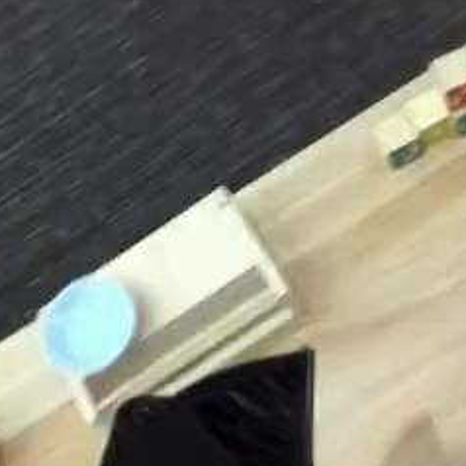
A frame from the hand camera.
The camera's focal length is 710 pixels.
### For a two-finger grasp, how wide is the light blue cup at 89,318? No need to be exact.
About 8 cm.

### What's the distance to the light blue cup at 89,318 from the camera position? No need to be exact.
I'd say 55 cm.

